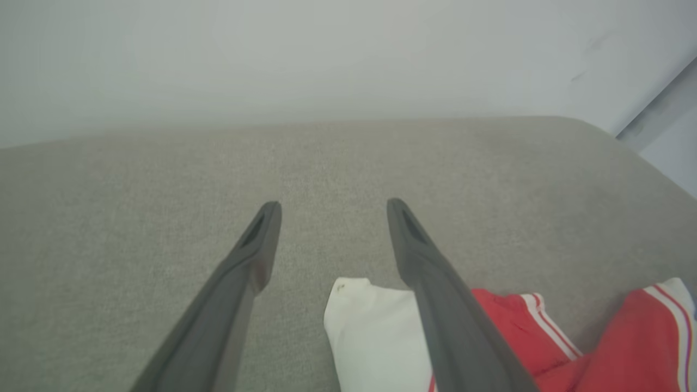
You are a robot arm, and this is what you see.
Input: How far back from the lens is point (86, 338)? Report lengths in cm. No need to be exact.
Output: 17
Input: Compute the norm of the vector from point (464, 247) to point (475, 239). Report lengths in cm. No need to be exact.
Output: 2
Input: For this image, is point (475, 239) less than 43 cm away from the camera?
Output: yes
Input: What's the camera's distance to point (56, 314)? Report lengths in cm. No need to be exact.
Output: 18
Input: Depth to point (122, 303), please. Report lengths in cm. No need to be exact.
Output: 19
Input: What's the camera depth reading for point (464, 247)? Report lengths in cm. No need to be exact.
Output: 26
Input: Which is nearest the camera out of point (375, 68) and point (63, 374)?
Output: point (63, 374)
